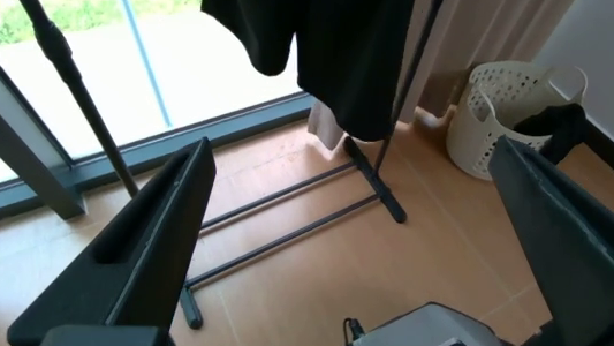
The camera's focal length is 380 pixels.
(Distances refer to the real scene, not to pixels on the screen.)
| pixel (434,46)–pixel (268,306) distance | 95.4 cm |
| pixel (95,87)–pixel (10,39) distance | 24.6 cm |
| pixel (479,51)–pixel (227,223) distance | 106.6 cm |
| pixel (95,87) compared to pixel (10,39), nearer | pixel (10,39) |
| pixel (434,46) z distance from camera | 114.9 cm |
